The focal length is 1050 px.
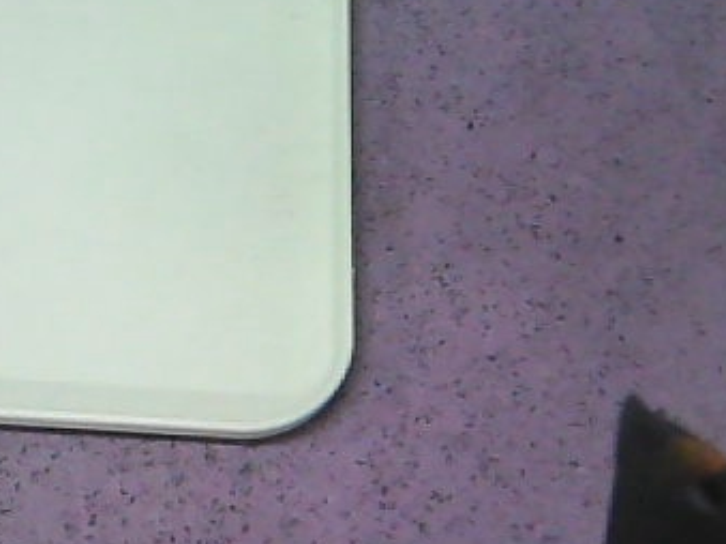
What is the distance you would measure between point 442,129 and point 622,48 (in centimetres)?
9.2

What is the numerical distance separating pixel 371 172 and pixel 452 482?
4.68 inches

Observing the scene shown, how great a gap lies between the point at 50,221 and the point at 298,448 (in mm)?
115

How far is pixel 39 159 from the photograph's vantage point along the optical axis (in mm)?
362

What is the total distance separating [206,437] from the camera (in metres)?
0.318

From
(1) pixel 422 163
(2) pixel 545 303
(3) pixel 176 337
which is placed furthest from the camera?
(1) pixel 422 163

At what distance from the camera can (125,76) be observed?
1.282 ft

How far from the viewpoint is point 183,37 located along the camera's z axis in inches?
16.04

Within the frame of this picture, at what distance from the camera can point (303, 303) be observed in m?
0.347

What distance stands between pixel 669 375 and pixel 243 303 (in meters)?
0.139

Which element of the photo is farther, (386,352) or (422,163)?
(422,163)

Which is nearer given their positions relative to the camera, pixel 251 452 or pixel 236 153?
pixel 251 452

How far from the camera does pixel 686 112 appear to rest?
42.4 cm

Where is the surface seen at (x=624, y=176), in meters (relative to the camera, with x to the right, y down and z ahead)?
(0.096, -0.035, 0.401)

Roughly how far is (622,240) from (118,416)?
186mm

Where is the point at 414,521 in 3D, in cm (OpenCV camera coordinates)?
(1.4, 7.2, 31.4)

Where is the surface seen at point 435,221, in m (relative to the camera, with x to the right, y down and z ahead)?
(0.025, -0.018, 0.376)

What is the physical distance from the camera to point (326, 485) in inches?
12.44

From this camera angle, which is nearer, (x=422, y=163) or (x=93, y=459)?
(x=93, y=459)

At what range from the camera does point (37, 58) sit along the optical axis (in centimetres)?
38.8

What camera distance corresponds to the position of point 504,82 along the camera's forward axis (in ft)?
1.380

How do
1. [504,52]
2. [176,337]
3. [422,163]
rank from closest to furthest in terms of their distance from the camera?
[176,337]
[422,163]
[504,52]

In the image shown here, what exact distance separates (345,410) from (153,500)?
0.213 ft
